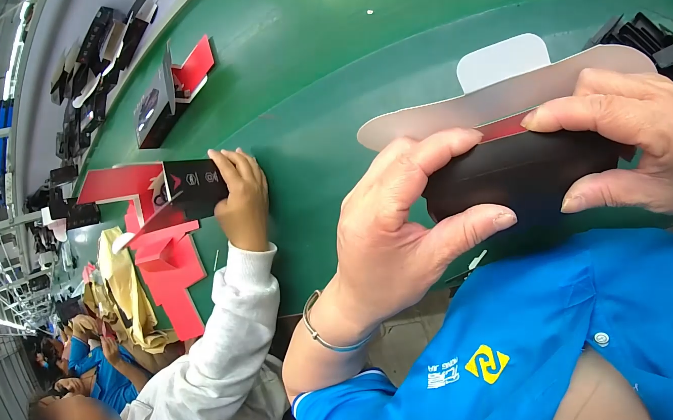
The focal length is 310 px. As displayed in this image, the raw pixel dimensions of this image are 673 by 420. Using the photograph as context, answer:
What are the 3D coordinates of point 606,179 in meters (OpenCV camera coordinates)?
(0.124, -0.018, 0.103)

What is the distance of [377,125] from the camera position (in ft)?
0.52

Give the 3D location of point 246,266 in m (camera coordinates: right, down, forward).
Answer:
(-0.117, 0.069, 0.382)

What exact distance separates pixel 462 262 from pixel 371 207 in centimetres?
22.7

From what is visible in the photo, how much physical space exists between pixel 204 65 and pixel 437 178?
1.756 feet

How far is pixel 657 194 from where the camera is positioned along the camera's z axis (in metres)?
0.08

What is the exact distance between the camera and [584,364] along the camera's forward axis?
0.12m

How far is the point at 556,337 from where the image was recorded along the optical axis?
15.4 centimetres

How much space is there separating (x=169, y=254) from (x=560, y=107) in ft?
2.26

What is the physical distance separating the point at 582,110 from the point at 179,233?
0.64 meters

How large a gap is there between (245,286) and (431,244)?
29.7 cm

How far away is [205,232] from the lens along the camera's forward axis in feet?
1.78

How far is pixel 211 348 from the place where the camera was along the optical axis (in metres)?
0.40

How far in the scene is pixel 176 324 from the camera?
0.65m

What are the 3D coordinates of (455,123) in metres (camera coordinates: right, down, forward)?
(0.056, -0.043, 0.138)

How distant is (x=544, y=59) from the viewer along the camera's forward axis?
10.1 centimetres

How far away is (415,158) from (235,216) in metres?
0.30

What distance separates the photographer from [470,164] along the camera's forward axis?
0.14 meters
